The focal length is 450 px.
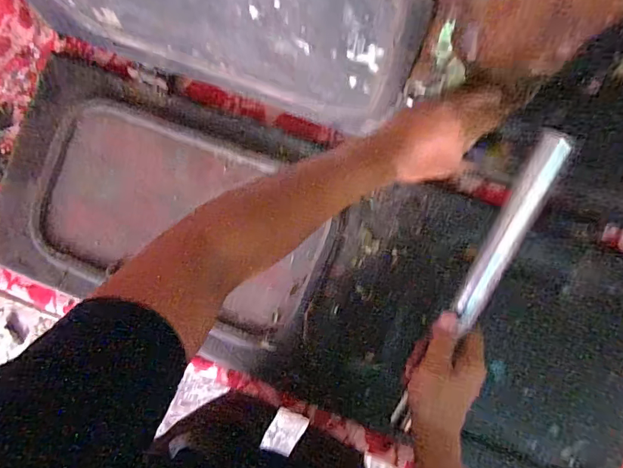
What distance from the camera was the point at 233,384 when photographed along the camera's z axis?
0.67 m

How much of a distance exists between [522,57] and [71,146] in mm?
617

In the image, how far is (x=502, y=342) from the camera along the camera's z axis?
66.3 cm

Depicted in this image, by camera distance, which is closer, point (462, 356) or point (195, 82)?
point (462, 356)

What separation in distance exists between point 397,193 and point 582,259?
266 mm

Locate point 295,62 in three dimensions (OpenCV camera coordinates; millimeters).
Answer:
(-21, -198, 553)

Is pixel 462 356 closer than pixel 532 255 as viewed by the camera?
Yes

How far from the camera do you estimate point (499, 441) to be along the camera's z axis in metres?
0.65

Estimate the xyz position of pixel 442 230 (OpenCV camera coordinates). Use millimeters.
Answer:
(183, -1, 672)

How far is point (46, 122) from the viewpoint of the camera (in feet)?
2.27

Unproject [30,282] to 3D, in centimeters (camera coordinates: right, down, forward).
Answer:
(-46.1, 8.0, 68.4)

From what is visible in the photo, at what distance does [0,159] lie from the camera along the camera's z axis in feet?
2.29

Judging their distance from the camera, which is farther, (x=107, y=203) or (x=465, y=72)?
(x=107, y=203)

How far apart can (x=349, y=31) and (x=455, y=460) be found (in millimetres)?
438

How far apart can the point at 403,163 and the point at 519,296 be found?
0.33m

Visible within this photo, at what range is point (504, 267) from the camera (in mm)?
437

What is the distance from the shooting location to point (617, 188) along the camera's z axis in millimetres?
655

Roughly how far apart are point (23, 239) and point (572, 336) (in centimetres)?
83.0

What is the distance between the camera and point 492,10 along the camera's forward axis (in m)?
0.41

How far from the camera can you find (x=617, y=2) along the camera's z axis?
36.7 centimetres

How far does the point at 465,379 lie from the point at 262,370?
310mm
